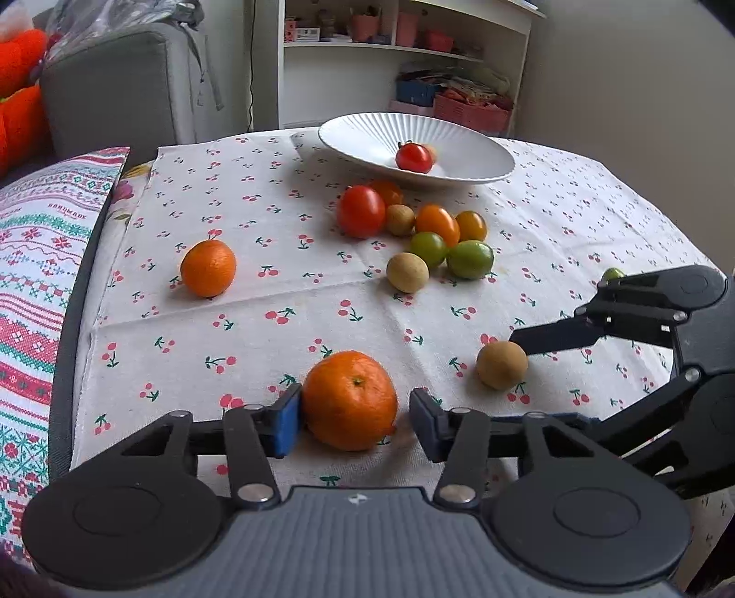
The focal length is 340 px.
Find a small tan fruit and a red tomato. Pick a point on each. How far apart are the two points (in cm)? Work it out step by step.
Small tan fruit: pixel (407, 271), depth ≈ 21.4 cm
Red tomato: pixel (361, 208), depth ≈ 24.5 cm
Gap across the image ≈ 5.8 cm
Depth gap = 24.5 - 21.4 = 3.1 cm
Distance = sqrt(gap across the image^2 + depth gap^2) = sqrt(5.8^2 + 3.1^2) = 6.6 cm
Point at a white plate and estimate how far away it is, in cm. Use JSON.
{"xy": [471, 158], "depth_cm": 35.4}
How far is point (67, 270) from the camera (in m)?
0.170
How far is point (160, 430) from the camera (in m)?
0.083
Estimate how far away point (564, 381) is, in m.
0.183
